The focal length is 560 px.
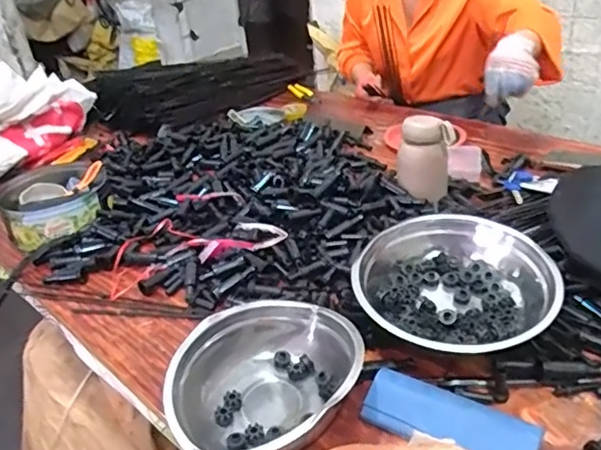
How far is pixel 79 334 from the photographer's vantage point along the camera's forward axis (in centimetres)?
76.3

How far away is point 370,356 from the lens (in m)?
0.657

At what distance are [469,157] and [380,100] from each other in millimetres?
479

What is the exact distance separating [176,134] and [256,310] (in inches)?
27.85

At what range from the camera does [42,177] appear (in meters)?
1.062

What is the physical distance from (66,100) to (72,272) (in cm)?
61.0

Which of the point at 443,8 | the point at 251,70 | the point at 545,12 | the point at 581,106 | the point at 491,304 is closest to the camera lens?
the point at 491,304

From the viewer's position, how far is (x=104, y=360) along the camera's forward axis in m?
0.696

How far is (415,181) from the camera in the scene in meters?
0.918

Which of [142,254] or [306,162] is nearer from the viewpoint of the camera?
[142,254]

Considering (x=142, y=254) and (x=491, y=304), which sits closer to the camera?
(x=491, y=304)

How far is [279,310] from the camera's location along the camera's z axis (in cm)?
65.0

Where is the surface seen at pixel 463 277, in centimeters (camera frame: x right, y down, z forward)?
(20.3, 6.5, 70.5)

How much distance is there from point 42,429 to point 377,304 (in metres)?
0.720

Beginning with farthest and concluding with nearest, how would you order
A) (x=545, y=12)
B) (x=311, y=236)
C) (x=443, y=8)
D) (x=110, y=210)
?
(x=443, y=8), (x=545, y=12), (x=110, y=210), (x=311, y=236)

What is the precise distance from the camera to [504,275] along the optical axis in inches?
27.53

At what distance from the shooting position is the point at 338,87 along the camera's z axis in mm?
2339

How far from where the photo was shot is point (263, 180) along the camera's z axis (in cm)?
98.9

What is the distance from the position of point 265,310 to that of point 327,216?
27.0cm

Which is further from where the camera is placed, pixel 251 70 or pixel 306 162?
pixel 251 70

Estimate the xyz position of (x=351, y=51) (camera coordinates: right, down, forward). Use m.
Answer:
(0.148, -0.508, 1.651)

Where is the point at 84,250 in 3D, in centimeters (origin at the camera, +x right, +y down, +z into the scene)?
(-34.6, 4.1, 89.5)

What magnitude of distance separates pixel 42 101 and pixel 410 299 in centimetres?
97.3
